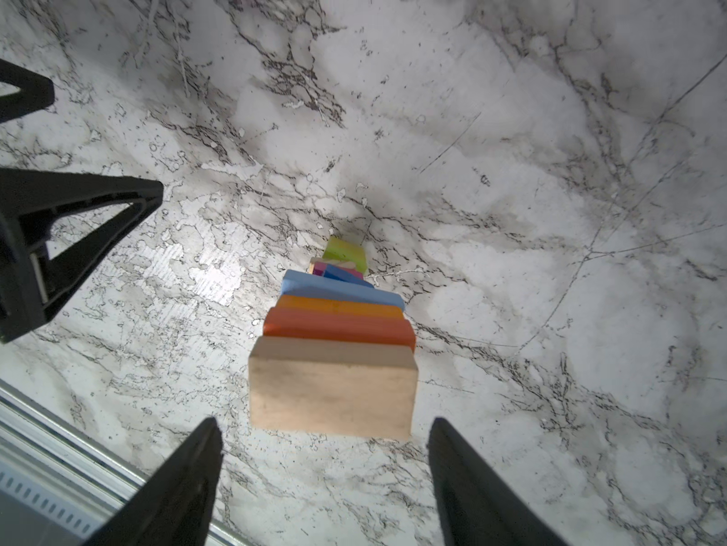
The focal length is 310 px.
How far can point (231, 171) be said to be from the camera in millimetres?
223

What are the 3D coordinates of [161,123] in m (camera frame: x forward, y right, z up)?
(0.209, -0.153, 0.106)

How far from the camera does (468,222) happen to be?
247 millimetres

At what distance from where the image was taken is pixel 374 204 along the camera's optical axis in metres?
0.238

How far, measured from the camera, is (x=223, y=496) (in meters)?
0.320

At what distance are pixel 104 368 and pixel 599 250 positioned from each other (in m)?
0.442

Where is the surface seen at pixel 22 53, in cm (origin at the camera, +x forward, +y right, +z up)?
(18.8, -25.0, 15.1)

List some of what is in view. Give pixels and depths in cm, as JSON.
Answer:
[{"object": "plain plank", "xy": [332, 387], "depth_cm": 10.7}]

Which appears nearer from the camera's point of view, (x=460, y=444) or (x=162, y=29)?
(x=460, y=444)

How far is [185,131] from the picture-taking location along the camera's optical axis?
212 millimetres

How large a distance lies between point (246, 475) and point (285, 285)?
0.888 ft

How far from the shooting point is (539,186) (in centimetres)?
24.2

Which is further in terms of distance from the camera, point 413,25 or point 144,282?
point 144,282

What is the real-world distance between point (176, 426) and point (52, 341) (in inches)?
5.48

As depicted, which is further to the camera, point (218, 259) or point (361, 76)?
point (218, 259)

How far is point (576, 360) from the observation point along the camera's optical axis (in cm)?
28.9

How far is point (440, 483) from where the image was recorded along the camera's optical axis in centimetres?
9.2

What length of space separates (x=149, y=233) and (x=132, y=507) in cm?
23.2
